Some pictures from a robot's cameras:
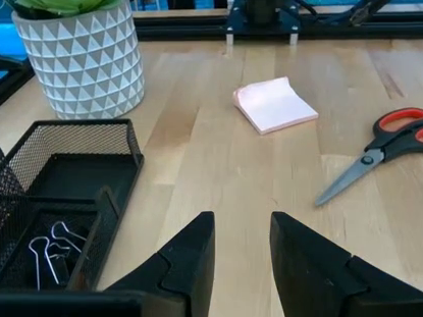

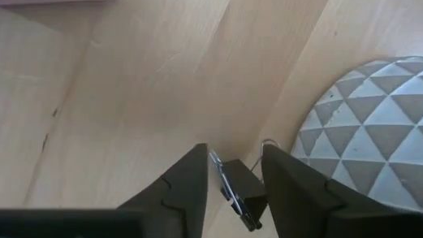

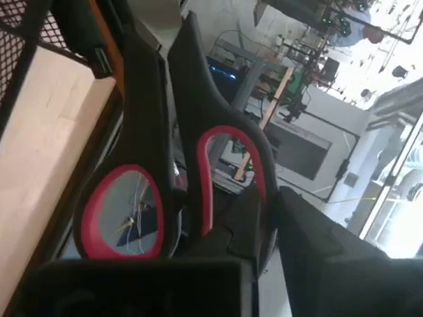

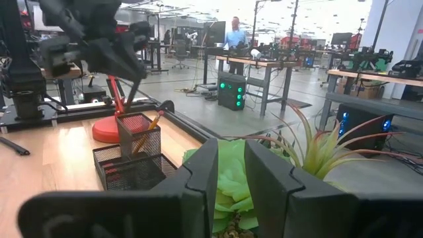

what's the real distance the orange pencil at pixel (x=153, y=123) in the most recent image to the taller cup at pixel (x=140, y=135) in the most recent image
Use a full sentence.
The orange pencil at pixel (x=153, y=123) in the most recent image and the taller cup at pixel (x=140, y=135) in the most recent image are 3.1 centimetres apart.

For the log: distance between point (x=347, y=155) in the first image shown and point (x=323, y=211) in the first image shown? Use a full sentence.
The direct distance between point (x=347, y=155) in the first image shown and point (x=323, y=211) in the first image shown works out to 8.4 centimetres.

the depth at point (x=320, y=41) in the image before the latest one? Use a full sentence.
Point (x=320, y=41) in the image before the latest one is at a depth of 324.1 centimetres.

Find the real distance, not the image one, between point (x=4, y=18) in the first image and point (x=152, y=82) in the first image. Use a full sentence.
Measured point to point, point (x=4, y=18) in the first image and point (x=152, y=82) in the first image are 337.8 centimetres apart.

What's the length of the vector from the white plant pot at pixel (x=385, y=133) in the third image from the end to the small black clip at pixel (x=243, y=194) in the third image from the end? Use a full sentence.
The actual distance between the white plant pot at pixel (x=385, y=133) in the third image from the end and the small black clip at pixel (x=243, y=194) in the third image from the end is close to 6.5 centimetres.

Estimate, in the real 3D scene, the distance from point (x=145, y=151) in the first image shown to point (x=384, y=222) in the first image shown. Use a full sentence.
The distance of point (x=145, y=151) in the first image shown from point (x=384, y=222) in the first image shown is about 24.0 centimetres.

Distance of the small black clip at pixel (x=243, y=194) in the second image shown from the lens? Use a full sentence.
The small black clip at pixel (x=243, y=194) in the second image shown appears at a camera distance of 11.5 centimetres.

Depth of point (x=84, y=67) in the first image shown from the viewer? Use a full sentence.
The distance between the lens and point (x=84, y=67) in the first image shown is 36.0 centimetres.

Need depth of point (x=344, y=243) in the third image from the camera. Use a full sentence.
Point (x=344, y=243) in the third image sits 6.2 centimetres from the camera.

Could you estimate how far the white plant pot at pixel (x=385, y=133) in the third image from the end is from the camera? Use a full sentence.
The camera sees the white plant pot at pixel (x=385, y=133) in the third image from the end at a depth of 11.2 centimetres.

